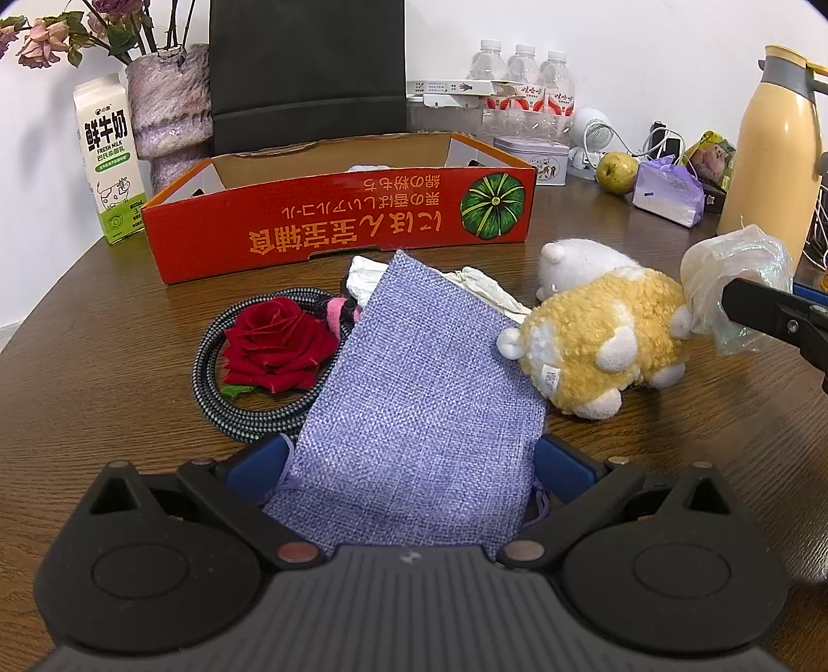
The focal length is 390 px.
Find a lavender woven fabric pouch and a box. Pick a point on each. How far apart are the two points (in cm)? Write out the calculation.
Lavender woven fabric pouch: at (415, 444), depth ≈ 14.5 cm
Box: at (289, 203), depth ≈ 26.4 cm
Difference in the image plane ≈ 17.1 cm
Depth difference = 26.4 − 14.5 = 11.9 cm
Distance = √(difference in the image plane² + depth difference²) = √(17.1² + 11.9²) = 20.8 cm
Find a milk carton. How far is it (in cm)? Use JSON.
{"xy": [107, 146], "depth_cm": 32.2}
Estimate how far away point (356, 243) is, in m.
0.299
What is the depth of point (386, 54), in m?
0.381
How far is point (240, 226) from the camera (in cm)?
26.5
